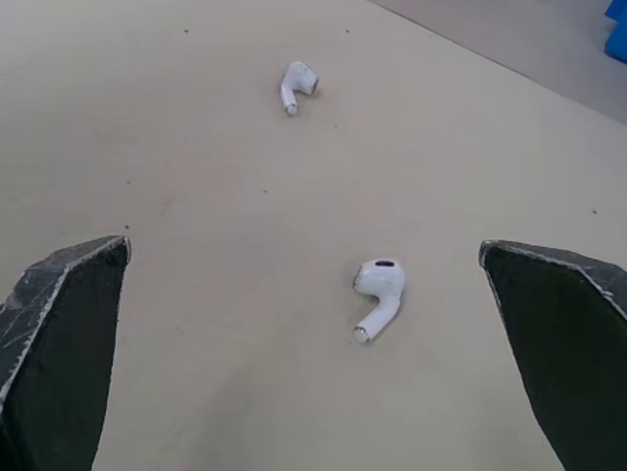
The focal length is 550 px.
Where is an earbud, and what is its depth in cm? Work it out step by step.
Pixel: (379, 279)
Edge pixels: (379, 259), (379, 332)
Size in the image = 332 − 259 = 73 px
Actual size ≈ 2.3 cm
Distance = focal length × actual size / size in the image = 550 × 2.3 / 73 = 17.3 cm
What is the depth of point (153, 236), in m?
0.171
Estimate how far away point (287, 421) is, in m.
0.136
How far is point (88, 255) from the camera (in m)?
0.082
